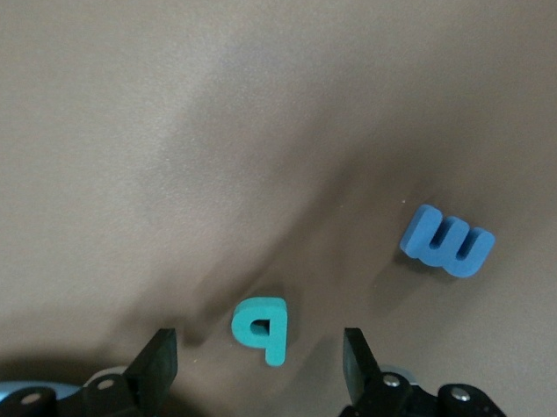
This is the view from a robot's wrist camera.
[request] Depth to point (354, 232), please. Give it in cm. No need to be exact.
[reply] Approximately 15 cm.
[request] In this image, is point (417, 123) over 7 cm away from the camera?
[reply] Yes.
[request] Please tell me the depth of point (236, 368) as seen from the camera. Give it in cm. No need to be exact.
[reply] Approximately 16 cm.
[request] What depth does the camera see point (512, 118) at in cm? No need to be exact.
[reply] Approximately 14 cm.
[request] Estimate, in the real 3D scene, the distance from point (236, 368) to point (157, 153). Give it in cm. No need to be exact.
[reply] Approximately 11 cm.
[request] is the camera less than 40 cm away from point (255, 391)
[reply] Yes.
[request] Camera distance of point (157, 153) in cm? No need to be exact.
[reply] Approximately 14 cm.
[request] How distant is point (354, 232) from point (501, 104) in cm? No need to be exact.
[reply] Approximately 8 cm.
